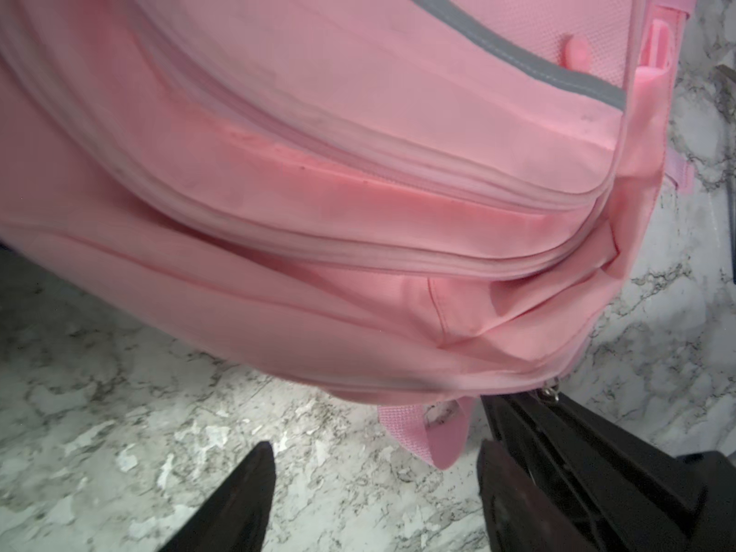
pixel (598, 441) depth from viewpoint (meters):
0.110
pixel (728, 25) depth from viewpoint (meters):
0.304
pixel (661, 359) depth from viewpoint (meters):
0.288
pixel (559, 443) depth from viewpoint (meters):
0.108
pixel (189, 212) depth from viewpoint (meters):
0.092
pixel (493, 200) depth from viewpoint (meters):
0.124
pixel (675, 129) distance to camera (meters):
0.275
